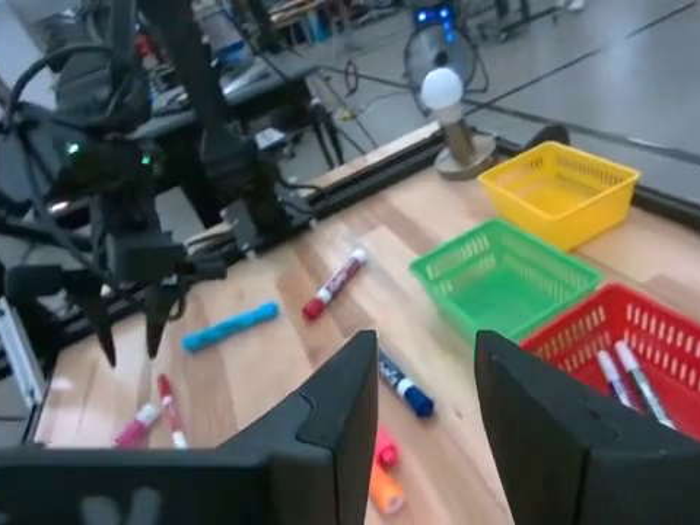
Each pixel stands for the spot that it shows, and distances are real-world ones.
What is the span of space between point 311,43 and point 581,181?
14.813ft

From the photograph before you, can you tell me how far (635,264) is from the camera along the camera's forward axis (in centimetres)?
44.5

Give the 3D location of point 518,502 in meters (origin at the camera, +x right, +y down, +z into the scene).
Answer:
(0.029, 0.042, 0.080)

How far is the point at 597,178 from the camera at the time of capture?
52.6 cm

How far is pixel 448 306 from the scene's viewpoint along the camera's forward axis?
41.1cm

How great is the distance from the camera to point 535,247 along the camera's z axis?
0.440 metres

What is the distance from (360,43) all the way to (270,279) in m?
4.549

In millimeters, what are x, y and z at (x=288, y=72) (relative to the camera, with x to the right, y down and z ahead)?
(-147, -457, 1146)

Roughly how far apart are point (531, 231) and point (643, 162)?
1975 mm

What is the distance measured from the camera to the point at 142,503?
38mm

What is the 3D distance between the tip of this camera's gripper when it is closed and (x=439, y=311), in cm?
39.4

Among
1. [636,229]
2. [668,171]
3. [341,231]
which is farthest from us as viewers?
[668,171]

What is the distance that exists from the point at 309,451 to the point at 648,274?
47.0 cm

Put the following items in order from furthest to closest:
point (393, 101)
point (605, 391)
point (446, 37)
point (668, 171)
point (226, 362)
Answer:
point (393, 101) > point (446, 37) > point (668, 171) > point (226, 362) > point (605, 391)

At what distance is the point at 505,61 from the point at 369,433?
424.5 cm

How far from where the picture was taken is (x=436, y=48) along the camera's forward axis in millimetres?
3418

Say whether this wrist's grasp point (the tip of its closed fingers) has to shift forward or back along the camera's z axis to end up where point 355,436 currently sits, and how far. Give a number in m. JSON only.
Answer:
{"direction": "back", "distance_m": 0.036}

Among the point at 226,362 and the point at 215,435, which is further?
the point at 226,362

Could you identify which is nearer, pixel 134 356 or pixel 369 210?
pixel 134 356

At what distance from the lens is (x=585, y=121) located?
2.586 m

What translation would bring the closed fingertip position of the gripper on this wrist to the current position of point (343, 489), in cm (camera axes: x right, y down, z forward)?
(-1.9, 1.2, -4.4)

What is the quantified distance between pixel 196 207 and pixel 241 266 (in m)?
0.457

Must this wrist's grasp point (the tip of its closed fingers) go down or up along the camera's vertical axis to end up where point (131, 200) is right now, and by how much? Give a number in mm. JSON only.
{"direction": "up", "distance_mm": 76}

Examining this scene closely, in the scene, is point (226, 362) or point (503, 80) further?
point (503, 80)

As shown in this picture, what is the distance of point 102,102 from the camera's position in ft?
1.434

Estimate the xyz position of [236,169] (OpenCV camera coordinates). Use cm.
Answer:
(-15.8, -13.1, 67.9)

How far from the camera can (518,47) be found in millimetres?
3960
